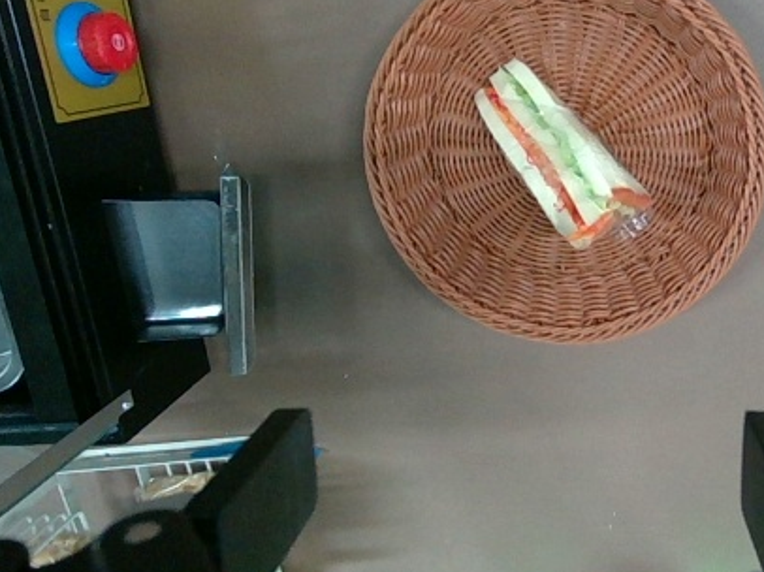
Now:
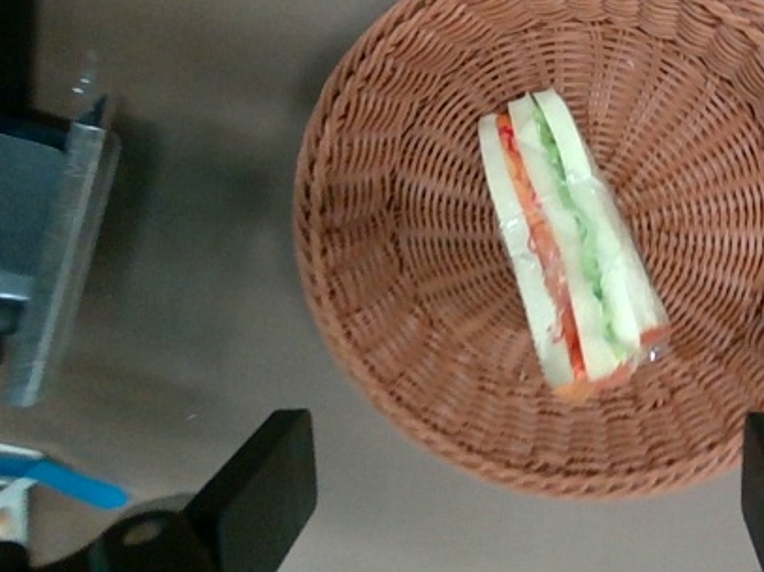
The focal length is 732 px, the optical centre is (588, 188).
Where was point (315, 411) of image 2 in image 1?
[430, 343]
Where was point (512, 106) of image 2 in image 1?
[492, 78]
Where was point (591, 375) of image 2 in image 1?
[587, 223]
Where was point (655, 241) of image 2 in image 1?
[620, 141]
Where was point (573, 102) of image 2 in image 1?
[532, 63]
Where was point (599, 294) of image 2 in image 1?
[579, 173]
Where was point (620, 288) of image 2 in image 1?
[591, 166]
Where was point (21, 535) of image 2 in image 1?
hidden
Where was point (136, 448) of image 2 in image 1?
[316, 411]
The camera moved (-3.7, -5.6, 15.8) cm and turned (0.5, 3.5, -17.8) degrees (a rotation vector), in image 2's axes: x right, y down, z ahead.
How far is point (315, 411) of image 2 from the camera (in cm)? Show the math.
Match in image 1: (430, 343)
Lens distortion: small
With the camera's turn undone = (430, 343) rotated by (-0.5, -3.5, 17.8) degrees = (341, 289)
Shift in y = 289 - 411 = -122 px
Pixels from centre = 289 - 188 = 101 px
Depth = (focal length × move down - pixels from centre × move ahead) / shift = (732 × (-5.6) - 101 × 15.8) / (-122) = (-4099.2 - 1595.8) / (-122) = -5695 / (-122) = 46.7 cm
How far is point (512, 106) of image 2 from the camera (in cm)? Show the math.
Match in image 1: (492, 78)
Lens distortion: small
With the camera's turn undone = (492, 78) rotated by (-0.5, -3.5, 17.8) degrees = (485, 52)
Shift in y = 52 - 106 = -54 px
Pixels from centre = 52 - 188 = -136 px
Depth = (focal length × move down - pixels from centre × move ahead) / shift = (732 × (-5.6) - (-136) × 15.8) / (-54) = (-4099.2 - (-2148.8)) / (-54) = -1950.4 / (-54) = 36.1 cm
